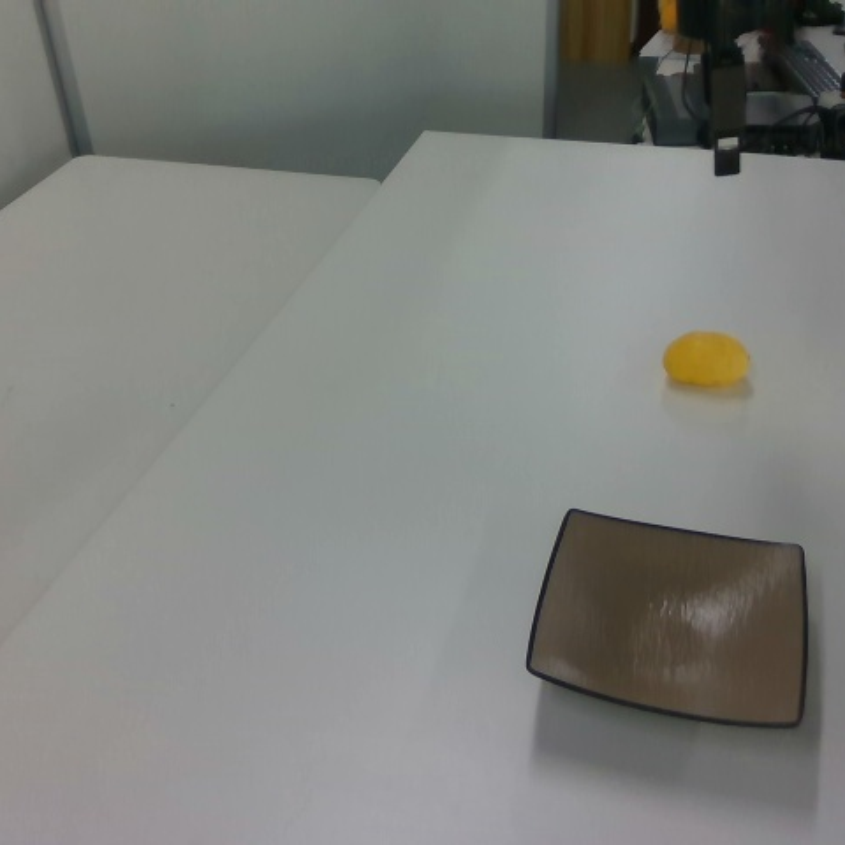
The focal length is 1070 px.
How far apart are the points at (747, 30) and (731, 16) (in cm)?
2.0
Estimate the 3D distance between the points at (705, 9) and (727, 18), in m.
0.020
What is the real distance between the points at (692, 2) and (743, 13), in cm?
4.2
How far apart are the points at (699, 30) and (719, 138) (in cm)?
9.1
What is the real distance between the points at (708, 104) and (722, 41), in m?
0.052
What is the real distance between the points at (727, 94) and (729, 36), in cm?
5.1
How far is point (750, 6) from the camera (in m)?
0.889
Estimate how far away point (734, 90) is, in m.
0.890
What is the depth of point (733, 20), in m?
0.892
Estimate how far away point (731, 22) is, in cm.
89.3
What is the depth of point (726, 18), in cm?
89.2
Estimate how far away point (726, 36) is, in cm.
89.9
